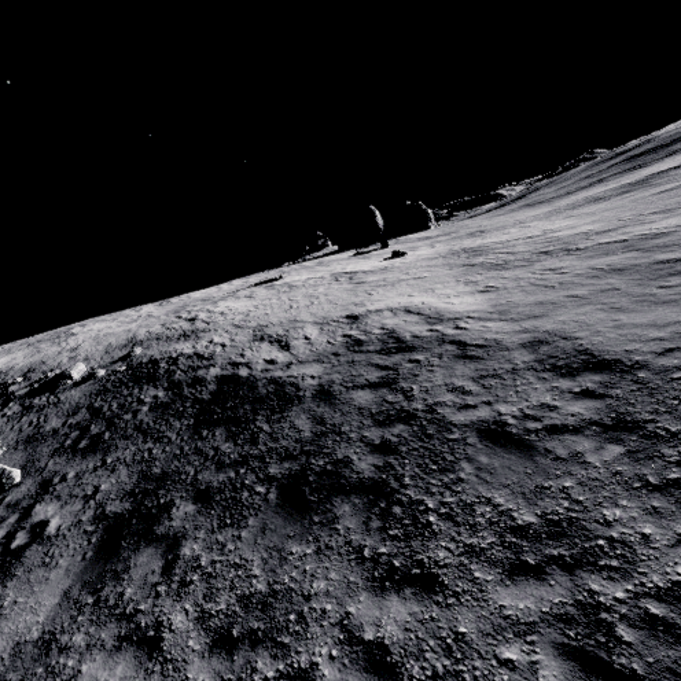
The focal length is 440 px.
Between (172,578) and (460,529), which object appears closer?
(460,529)

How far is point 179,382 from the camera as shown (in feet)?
56.6

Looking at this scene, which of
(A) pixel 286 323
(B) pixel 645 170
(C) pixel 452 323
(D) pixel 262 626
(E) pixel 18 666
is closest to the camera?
(D) pixel 262 626

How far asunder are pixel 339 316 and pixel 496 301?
7.09 metres

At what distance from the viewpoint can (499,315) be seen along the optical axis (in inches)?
558

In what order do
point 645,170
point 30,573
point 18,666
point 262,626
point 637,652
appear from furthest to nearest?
1. point 645,170
2. point 30,573
3. point 18,666
4. point 262,626
5. point 637,652

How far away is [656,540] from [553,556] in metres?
1.16

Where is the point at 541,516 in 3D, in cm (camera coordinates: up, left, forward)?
(-239, -277, 613)

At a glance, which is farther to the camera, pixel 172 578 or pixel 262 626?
pixel 172 578

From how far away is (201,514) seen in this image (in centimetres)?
944

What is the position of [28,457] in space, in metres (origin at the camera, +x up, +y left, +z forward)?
(-3.68, 9.98, 14.87)

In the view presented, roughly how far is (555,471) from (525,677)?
3.05 m

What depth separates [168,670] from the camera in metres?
6.34

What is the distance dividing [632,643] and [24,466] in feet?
52.9

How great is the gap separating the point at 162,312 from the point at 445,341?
90.0ft

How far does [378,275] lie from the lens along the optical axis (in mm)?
28622

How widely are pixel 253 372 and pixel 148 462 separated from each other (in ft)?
15.4

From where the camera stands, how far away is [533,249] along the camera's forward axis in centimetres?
2291

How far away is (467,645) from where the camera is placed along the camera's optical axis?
16.3 feet

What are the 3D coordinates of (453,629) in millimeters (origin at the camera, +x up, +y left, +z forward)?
(-3230, -1293, 5198)

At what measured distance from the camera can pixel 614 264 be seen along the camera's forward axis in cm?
1503

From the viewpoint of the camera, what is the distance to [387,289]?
22688mm
